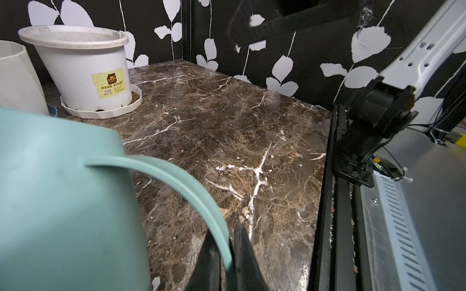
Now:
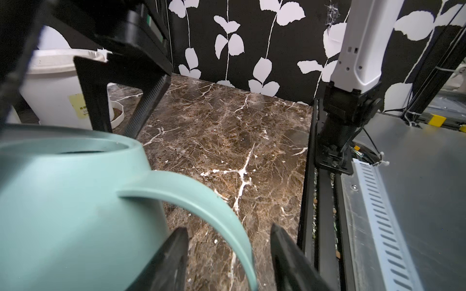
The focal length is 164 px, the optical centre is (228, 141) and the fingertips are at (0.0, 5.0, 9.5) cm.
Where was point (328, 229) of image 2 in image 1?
[346, 240]
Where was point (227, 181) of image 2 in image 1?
[243, 178]
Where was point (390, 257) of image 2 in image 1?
[412, 279]
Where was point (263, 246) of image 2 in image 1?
[278, 250]
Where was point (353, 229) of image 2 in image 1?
[373, 245]
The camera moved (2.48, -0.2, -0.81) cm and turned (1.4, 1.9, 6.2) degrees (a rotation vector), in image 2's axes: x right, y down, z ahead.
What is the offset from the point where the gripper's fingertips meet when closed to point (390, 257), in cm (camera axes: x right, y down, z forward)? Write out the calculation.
Same point in image 1: (412, 279)
Lens distortion: small
Without the rotation = (412, 279) rotated by (-1.4, -1.9, -6.2) degrees = (417, 260)
Disparity in x = 417 - 390 = 27 px
Pixels from centre = 417 - 228 = 189 px
Depth = (focal length * move right - pixels from centre * move ahead) / disparity = (164 * 2.48 - 189 * (-0.81)) / 27 = (406.72 - (-153.09)) / 27 = 559.81 / 27 = 20.7 cm
Right of the camera ~ 20.5 cm
Down from the camera ~ 13.8 cm
Offset = (right, down, depth) - fingertips = (20.5, 13.8, 20.7) - (0.0, 5.0, 9.5) = (20.5, 8.8, 11.2) cm
Is that point where the fingertips would close? no
